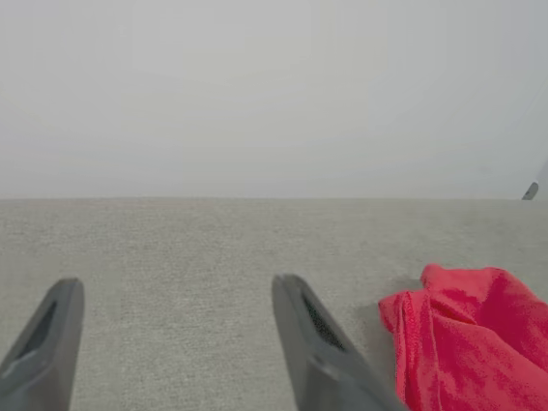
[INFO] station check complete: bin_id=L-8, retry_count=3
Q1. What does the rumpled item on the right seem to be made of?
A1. It seems to be made of soft, slightly fuzzy fabric.

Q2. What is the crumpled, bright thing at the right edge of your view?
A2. A piece of red cloth

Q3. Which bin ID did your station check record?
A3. The station check recorded bin ID L-8.

Q4. How far is pixel (283,203) from where the picture was taken? Roughly is fine.
A4. 43 centimeters

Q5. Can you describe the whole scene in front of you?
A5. A crumpled red cloth lies at the lower right on a flat, speckled grey surface, with a plain pale background behind it. Two dark grey gripper fingers reach in from the bottom of the view, and a small dark object is partly visible at the far right edge.

Q6. Quick one: the spot at (530,406) or pixel (253,105), which is farther out from the camera?
A6. Pixel (253,105)

